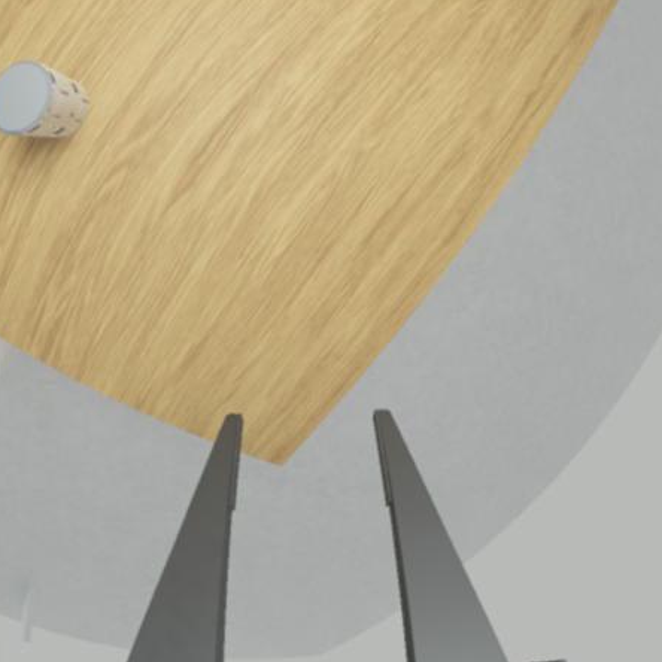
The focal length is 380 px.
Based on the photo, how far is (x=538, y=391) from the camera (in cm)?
238.4

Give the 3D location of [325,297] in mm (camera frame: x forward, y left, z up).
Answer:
(501, 7, 45)

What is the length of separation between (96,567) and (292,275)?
8.689ft

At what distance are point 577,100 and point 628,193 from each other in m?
0.884

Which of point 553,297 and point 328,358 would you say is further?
point 553,297

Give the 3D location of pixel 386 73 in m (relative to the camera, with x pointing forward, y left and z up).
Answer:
(0.386, -0.074, 0.316)

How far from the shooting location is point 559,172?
5.257ft

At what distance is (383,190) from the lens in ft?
1.501

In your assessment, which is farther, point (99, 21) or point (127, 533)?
point (127, 533)

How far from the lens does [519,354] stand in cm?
209.4

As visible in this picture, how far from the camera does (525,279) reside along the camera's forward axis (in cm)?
183.1

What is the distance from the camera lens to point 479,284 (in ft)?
5.658

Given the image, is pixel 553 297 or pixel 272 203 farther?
pixel 553 297

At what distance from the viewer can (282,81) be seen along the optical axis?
1.166 feet

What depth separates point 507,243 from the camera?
1678 millimetres

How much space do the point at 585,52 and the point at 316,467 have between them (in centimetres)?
200.5

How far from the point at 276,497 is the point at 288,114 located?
198.1 cm

